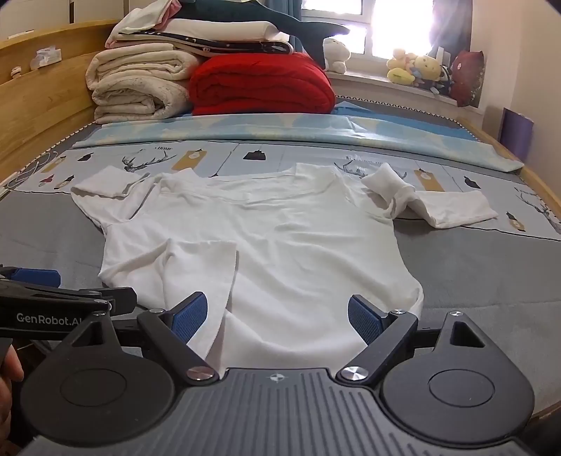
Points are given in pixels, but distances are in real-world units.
Question: How much distance lies between point x=410, y=64 and point x=437, y=73, point to point? A rough figure will do.
Answer: ~18 centimetres

Question: For point x=410, y=64 and point x=68, y=128, whose distance to the camera is larger?
Answer: point x=410, y=64

Question: What is the distance between the camera and point x=437, y=73? A rough figure will do.
Answer: ~112 centimetres

Question: In this picture, how far from the camera is point x=465, y=288? A rough figure will do.
Answer: ~31 centimetres

Question: If I drew a straight line from point x=465, y=288 to point x=307, y=277, how long would it be? A rough figure will do.
Answer: ~25 centimetres

